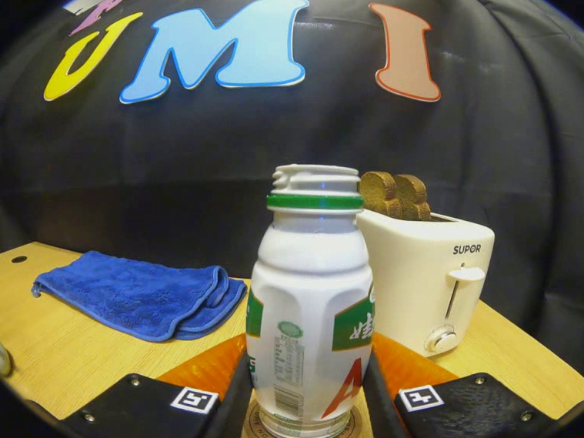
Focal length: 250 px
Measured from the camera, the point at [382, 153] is 15.1 inches away.
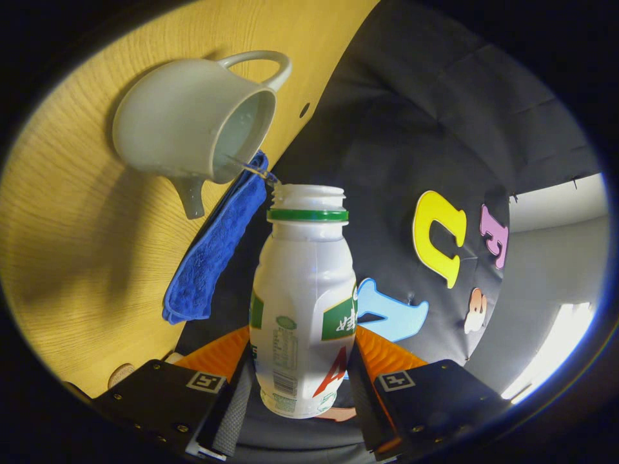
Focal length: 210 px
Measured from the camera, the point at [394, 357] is 3.3 inches away.
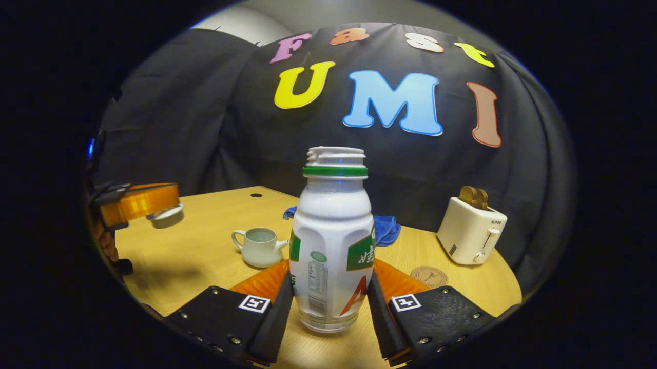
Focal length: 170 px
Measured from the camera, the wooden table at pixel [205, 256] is 9.4 inches away.
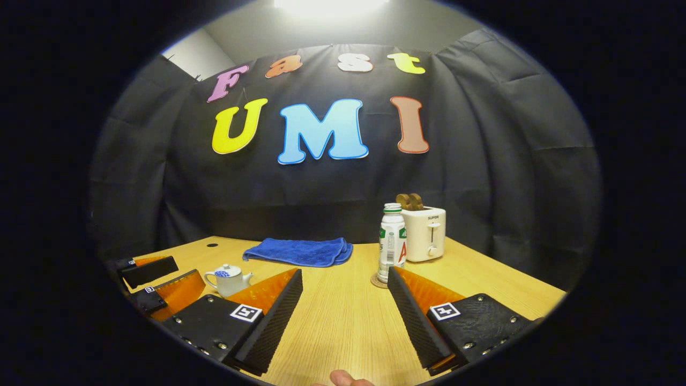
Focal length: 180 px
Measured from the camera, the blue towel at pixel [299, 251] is 19.5 inches away.
